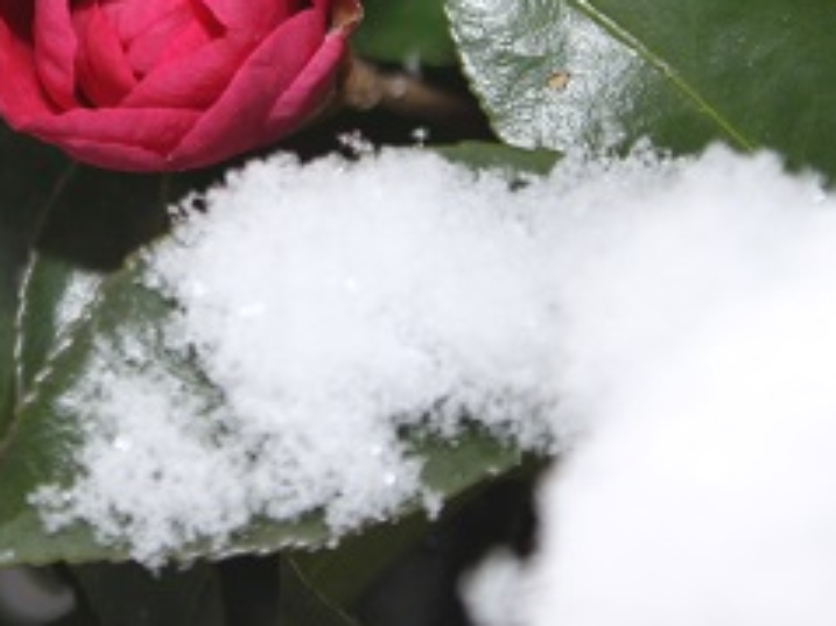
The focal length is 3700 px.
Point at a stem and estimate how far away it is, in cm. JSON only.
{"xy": [404, 96], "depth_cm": 28.4}
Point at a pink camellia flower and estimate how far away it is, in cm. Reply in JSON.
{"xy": [166, 8], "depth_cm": 25.9}
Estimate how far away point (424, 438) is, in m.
0.26
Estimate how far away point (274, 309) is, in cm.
25.8
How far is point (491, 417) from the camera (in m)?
0.25
